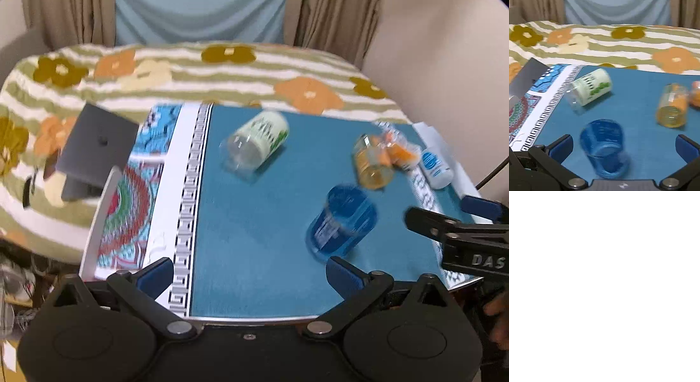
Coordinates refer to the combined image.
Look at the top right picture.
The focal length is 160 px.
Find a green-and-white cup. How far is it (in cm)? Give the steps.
Position in the image: (588, 89)
Edge pixels: (570, 98), (609, 76)
Size in the image = √((609 - 570)² + (98 - 76)²) = 45 px
Real size ≈ 10.6 cm
Depth = focal length · real size / size in the image = 160 · 10.6 / 45 = 37.7 cm
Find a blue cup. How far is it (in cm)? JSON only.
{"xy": [604, 147], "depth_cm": 24.7}
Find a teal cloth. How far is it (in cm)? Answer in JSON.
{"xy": [642, 138], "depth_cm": 30.9}
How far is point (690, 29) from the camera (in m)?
1.201
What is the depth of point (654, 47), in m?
0.963
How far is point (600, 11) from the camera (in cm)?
147.9
